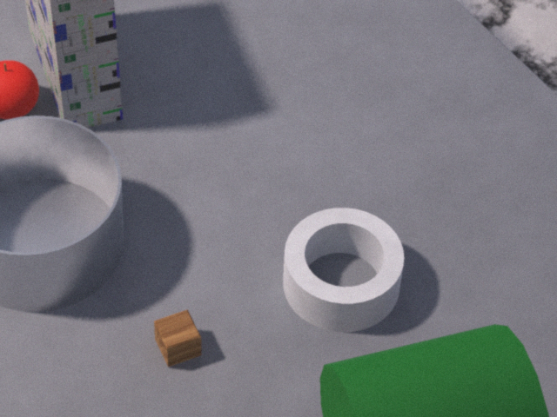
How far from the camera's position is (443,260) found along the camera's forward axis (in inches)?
61.97

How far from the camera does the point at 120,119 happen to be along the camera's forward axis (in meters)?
1.675

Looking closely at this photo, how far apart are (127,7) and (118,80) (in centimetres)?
18.0

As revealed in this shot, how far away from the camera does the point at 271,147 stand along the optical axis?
5.443ft

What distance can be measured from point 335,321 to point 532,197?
0.267 metres

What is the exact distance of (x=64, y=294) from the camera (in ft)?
4.951

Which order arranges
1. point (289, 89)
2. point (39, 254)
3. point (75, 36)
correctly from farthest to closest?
1. point (289, 89)
2. point (75, 36)
3. point (39, 254)

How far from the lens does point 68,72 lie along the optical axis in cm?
159.4

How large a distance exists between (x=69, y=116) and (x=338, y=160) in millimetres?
282

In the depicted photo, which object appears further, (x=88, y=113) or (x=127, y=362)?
(x=88, y=113)

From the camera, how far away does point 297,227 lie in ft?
5.033

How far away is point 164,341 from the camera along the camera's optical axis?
1465mm

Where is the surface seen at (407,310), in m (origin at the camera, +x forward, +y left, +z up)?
(1.535, -0.125, -0.099)

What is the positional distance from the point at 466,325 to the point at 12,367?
433 millimetres

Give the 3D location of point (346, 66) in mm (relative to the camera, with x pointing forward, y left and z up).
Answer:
(1734, -75, 155)

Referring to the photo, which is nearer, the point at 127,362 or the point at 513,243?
the point at 127,362

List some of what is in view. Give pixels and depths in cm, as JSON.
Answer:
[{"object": "block", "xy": [177, 338], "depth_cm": 146.7}]

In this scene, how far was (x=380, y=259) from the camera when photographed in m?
1.537
